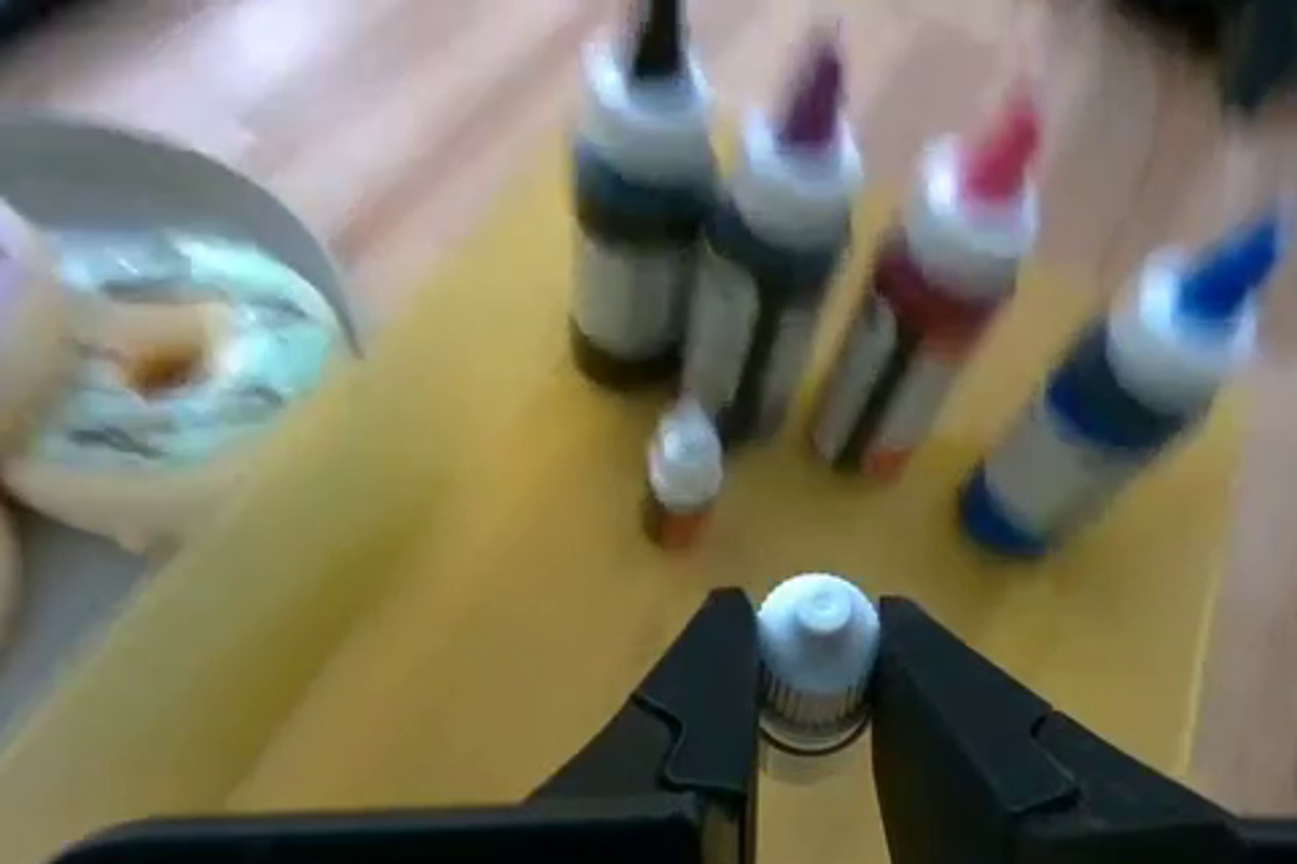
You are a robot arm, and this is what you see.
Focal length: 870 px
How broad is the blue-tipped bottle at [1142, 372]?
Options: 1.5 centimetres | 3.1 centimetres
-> 3.1 centimetres
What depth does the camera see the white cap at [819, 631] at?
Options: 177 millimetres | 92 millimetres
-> 92 millimetres
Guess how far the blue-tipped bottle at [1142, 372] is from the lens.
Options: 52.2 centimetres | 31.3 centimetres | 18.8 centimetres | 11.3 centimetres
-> 18.8 centimetres
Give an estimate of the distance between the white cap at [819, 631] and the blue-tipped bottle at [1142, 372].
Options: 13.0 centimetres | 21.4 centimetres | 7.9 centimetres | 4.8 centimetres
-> 13.0 centimetres
